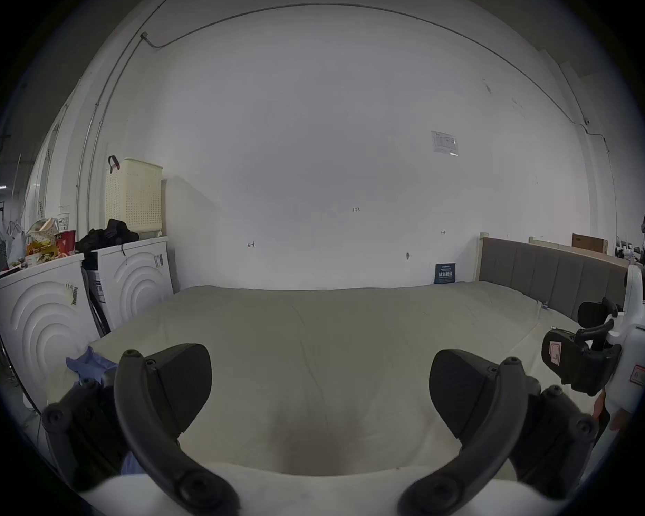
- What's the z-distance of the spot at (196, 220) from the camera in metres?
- 1.129 m
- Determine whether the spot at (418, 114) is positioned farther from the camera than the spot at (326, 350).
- Yes
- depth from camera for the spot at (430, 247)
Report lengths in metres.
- 1.160 m
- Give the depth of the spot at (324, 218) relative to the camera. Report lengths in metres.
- 1.133 m
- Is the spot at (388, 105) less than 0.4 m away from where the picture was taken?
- No
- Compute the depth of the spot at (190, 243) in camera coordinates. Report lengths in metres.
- 1.154 m
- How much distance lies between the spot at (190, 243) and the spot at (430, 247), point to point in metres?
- 1.615 m
